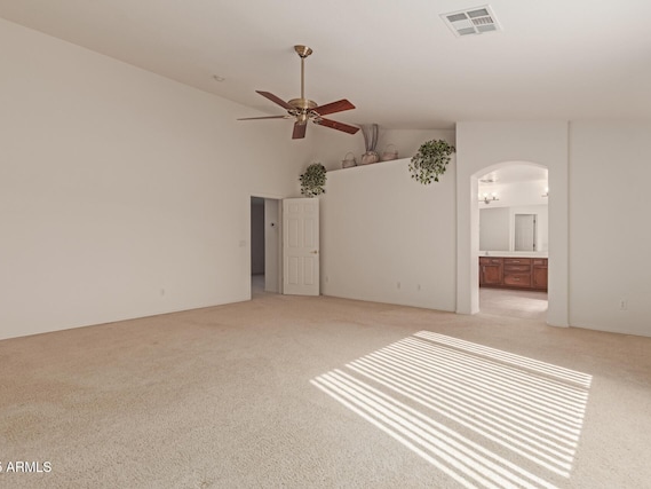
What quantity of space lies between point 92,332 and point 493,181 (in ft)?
28.4

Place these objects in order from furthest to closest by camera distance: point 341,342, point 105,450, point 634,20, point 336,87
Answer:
point 336,87, point 341,342, point 634,20, point 105,450

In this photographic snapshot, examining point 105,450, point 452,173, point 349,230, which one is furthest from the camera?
point 349,230

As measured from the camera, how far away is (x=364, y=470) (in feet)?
6.31

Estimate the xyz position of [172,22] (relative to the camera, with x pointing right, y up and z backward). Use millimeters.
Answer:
(-1591, 2310, -3985)

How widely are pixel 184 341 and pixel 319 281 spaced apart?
396 cm

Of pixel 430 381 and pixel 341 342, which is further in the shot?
pixel 341 342

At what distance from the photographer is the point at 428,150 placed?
6.18m

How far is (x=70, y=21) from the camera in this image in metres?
4.35

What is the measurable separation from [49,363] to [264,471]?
284 cm

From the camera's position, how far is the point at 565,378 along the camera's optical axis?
10.3 feet

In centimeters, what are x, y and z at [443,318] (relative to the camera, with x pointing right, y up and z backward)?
(175, -110, -554)

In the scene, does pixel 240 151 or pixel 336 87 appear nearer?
pixel 336 87

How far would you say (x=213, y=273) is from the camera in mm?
6717

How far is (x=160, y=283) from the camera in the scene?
5969 millimetres

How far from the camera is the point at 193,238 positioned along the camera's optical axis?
6408mm

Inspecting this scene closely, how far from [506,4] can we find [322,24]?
1575mm

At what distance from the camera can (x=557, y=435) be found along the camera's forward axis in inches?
87.3

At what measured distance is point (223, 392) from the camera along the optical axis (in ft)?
9.59

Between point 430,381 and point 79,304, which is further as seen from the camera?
point 79,304

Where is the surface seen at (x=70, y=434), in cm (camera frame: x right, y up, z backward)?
(-152, -114, -231)

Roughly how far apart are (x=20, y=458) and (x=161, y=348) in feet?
6.62

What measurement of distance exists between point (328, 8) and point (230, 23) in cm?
116
